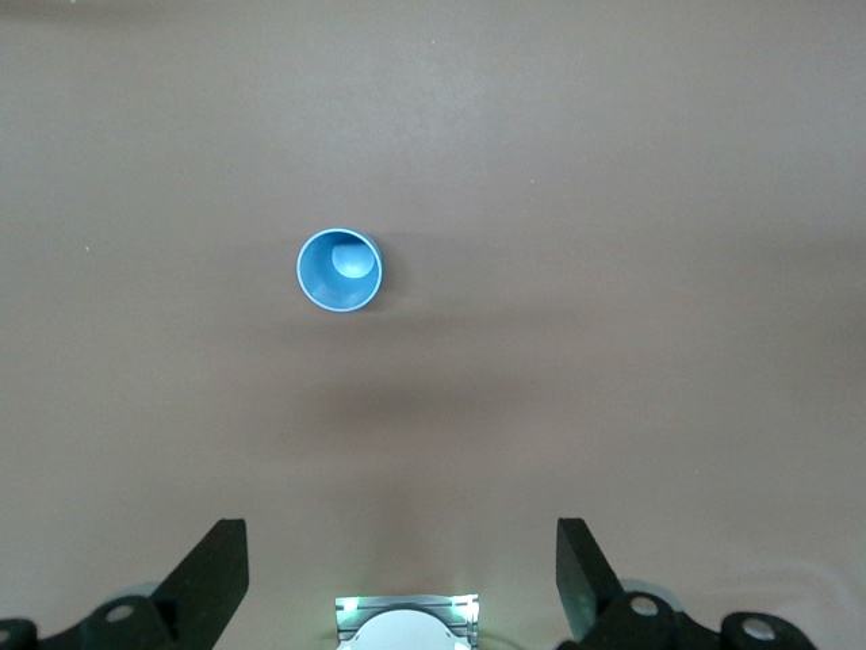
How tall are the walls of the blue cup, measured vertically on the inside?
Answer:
About 95mm.
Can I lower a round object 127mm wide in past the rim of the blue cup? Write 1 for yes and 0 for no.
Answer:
0
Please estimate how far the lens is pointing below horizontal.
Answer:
About 75 degrees.
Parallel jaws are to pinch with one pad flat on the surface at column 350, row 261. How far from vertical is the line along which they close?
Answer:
About 2 degrees.
